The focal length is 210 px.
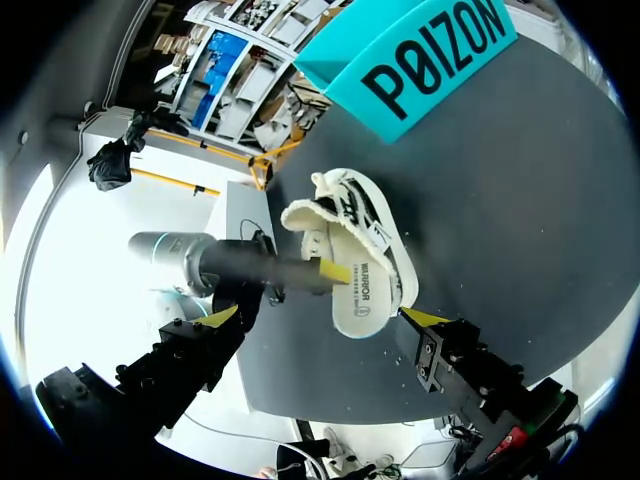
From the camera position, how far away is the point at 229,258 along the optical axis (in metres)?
0.24

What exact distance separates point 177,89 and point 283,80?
4.094 ft

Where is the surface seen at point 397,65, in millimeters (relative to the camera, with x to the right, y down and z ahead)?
(101, -227, 196)

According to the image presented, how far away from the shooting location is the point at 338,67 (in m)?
0.40

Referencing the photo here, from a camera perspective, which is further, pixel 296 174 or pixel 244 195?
pixel 244 195

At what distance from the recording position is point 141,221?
1.34m

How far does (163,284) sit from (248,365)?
0.48 meters

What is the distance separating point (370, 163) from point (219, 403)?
1.69m

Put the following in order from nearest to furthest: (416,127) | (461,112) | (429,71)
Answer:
(429,71), (461,112), (416,127)

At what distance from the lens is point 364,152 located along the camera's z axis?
36.8cm

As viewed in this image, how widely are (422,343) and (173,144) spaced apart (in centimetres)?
245.2

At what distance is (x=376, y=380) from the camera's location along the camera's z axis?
256mm

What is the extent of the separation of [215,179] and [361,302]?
232.4 centimetres

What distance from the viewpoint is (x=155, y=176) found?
1.12 meters

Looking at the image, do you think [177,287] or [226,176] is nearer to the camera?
[177,287]

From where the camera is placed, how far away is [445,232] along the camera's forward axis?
234 millimetres

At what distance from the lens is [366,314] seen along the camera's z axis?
0.691 ft

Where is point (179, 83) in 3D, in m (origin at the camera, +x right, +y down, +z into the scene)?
(-1.428, -1.551, 1.328)

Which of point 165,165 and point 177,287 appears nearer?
point 177,287

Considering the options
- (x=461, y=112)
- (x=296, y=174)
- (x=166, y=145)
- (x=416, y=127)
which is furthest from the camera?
(x=166, y=145)

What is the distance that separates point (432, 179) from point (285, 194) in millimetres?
400

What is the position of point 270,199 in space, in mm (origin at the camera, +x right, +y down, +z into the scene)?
(-156, -117, 632)

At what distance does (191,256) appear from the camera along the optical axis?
0.782ft
